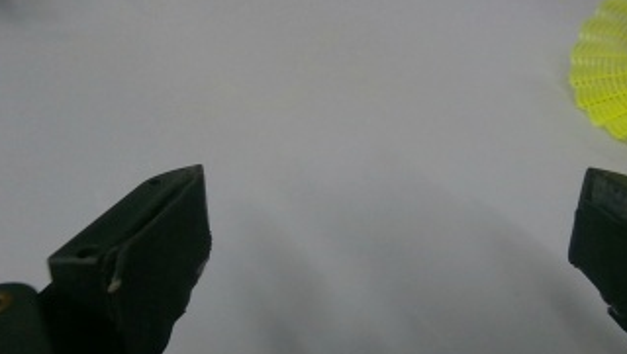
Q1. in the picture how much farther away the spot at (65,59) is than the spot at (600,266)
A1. 7.2 inches

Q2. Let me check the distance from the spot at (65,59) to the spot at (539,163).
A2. 10.5 inches

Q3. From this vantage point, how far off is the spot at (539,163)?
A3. 6.8 inches

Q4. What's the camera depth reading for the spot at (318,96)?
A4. 8.4 inches

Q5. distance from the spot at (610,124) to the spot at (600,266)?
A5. 5.2 inches

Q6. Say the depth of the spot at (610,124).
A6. 7.0 inches

